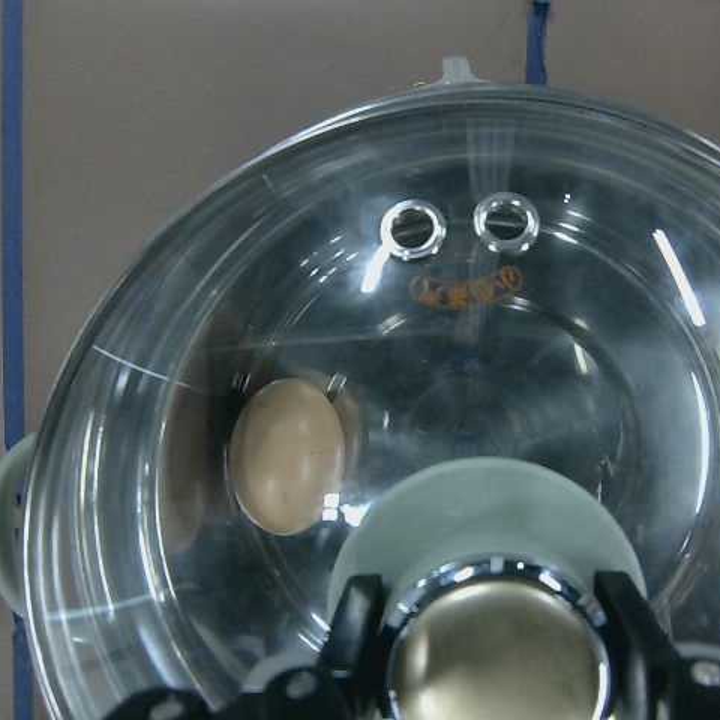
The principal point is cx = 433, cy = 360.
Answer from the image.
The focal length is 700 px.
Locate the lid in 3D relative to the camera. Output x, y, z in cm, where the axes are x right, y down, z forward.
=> (3.7, -3.0, 25.4)
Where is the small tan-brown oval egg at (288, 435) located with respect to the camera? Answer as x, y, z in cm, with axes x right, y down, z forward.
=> (-5.3, 2.8, 25.6)
